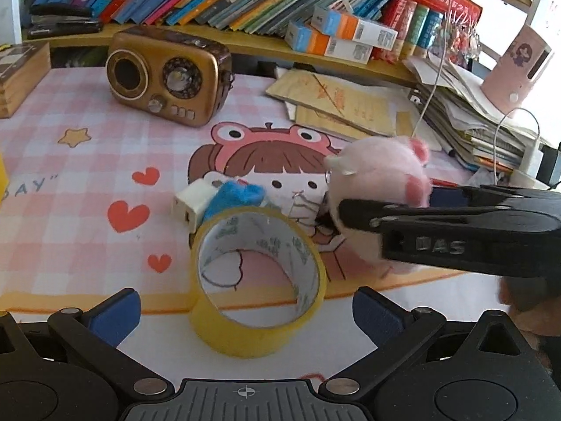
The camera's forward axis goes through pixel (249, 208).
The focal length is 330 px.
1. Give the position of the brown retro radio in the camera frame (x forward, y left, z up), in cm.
(30.3, 7.8, 13.4)
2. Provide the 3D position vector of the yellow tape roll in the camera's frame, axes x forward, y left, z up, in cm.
(22.9, -0.6, -5.3)
